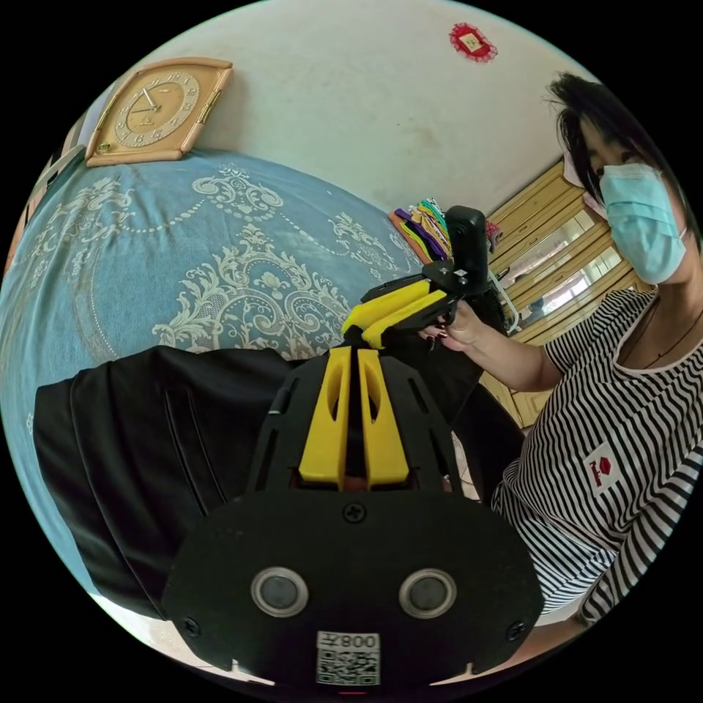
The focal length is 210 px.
### How much farther from the camera is point 523,245 than point 228,330?
127.9 cm

### Please tell me whether the blue patterned bedspread near 220,242 or point 186,266 is farther from the camera.
the blue patterned bedspread near 220,242

### Would point 308,504 be farther from the viewpoint than point 251,260?
no

